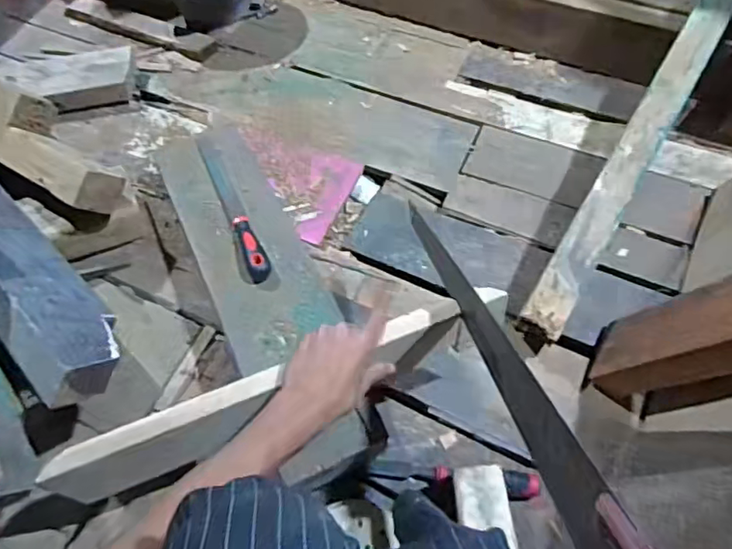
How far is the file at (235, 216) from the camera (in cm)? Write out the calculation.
Opposite edges: (198, 140), (263, 283)
True span: about 23.1 cm
Span in the image = sqrt((263 - 198)^2 + (283 - 140)^2) = 157 px
Focal length: about 560 px
Distance = focal length * true span / span in the image = 560 * 23.1 / 157 = 82.4 cm
